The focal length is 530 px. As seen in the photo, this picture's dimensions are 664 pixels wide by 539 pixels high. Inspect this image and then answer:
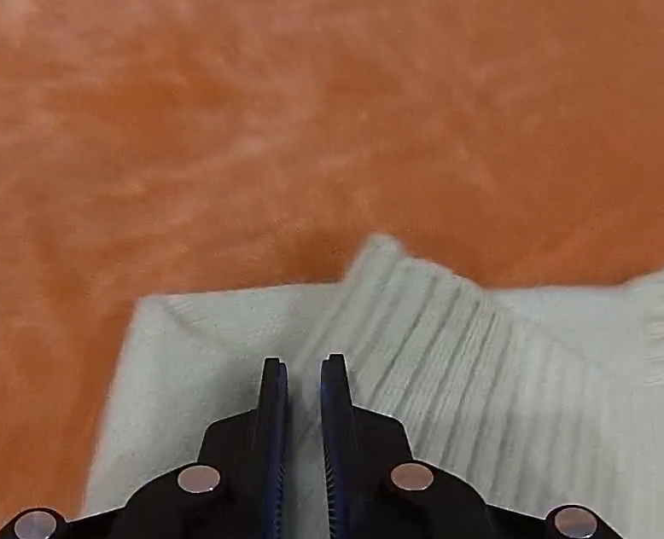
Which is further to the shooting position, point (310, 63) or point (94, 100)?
point (310, 63)

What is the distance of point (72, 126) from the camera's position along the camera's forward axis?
0.16 meters

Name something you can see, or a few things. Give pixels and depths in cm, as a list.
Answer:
- orange bed cover [218, 57]: 19.3 cm
- cream knitted sweater [602, 441]: 15.3 cm

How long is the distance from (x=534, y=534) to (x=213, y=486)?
0.05m

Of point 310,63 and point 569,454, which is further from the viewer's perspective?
point 310,63

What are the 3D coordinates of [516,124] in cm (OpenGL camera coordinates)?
(8.0, 6.2, -21.3)

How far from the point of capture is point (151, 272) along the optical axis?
149mm

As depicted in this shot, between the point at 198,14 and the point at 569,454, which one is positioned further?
the point at 198,14

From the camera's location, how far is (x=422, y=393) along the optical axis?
0.15 m

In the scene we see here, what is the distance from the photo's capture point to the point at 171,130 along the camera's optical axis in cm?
17.2

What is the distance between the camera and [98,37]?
0.605 feet

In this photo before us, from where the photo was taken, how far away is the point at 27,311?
0.438ft

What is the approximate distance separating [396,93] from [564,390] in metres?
0.13

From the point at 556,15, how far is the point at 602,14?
0.05 m

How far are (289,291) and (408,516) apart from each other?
0.09 meters

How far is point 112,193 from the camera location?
0.514ft

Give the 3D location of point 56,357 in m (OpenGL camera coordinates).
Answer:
(-0.075, -0.025, -0.131)

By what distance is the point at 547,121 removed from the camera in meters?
0.22
